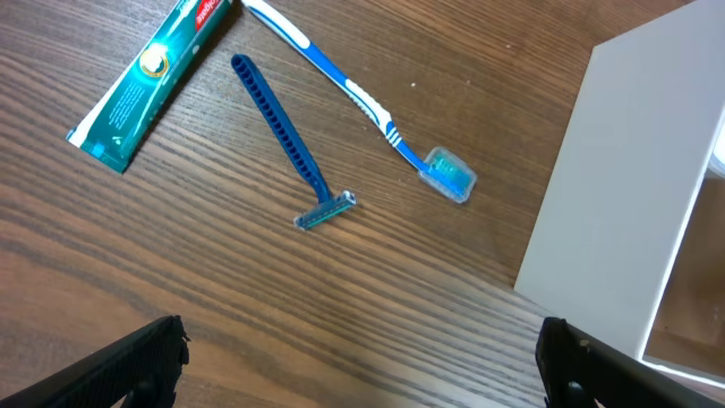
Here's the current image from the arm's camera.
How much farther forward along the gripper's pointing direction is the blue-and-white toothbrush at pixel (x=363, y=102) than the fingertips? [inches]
about 6.5 in
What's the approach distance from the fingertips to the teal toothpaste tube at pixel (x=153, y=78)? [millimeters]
about 149 mm
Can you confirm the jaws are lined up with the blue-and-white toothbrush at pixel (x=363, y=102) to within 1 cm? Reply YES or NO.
NO
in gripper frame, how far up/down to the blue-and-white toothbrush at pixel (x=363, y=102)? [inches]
1.1 in up
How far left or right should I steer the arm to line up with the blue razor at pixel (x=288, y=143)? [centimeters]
4.7 cm to the left
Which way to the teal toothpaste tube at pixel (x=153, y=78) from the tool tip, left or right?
left
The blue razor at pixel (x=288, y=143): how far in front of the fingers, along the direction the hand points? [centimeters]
about 15.3 cm
